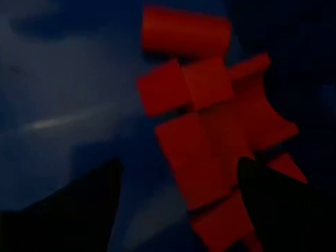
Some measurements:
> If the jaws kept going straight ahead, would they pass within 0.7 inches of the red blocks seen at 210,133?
No.
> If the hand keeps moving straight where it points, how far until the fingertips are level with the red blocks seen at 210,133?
5.4 centimetres.
